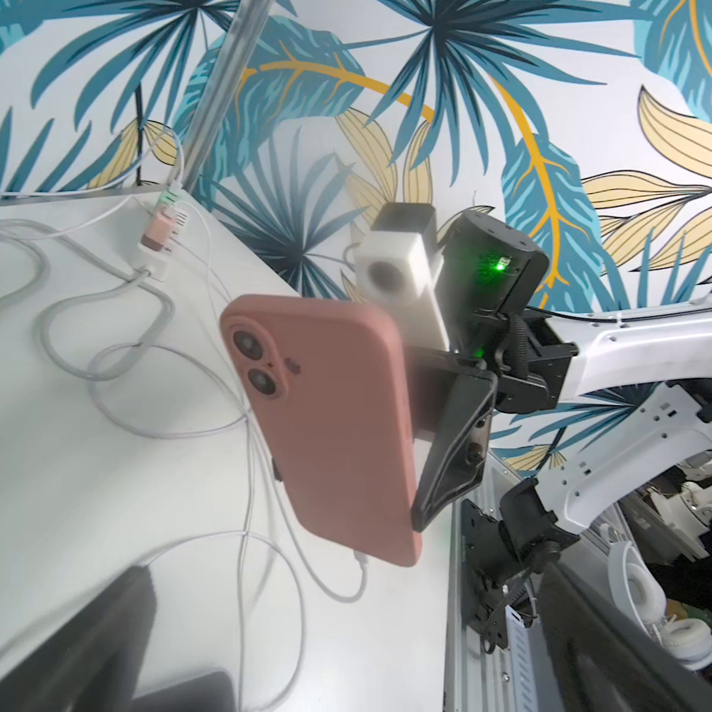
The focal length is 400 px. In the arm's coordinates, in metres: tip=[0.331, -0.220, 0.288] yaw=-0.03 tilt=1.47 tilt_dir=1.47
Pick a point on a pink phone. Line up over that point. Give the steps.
Pink phone: at (330, 401)
Where the gripper would land: below the picture
Offset right in the picture ~ 0.001 m
Offset up in the picture ~ 0.072 m
Picture right, in the arm's axes = (cos(yaw), sin(yaw)) = (cos(-0.03), sin(-0.03)) = (1.000, -0.030)
Picture up, in the arm's axes = (-sin(yaw), cos(yaw)) = (0.030, 1.000)
Move = offset right * picture right + offset up * picture up = 0.001 * (1.000, -0.030) + 0.072 * (0.030, 1.000) = (0.003, 0.072) m
Target = tip + move = (0.331, -0.220) + (0.003, 0.072) = (0.334, -0.148) m
Length of the move = sqrt(0.003**2 + 0.072**2) = 0.072 m
Lined up before moving (within 0.02 m)? 0.072 >= 0.02, so no
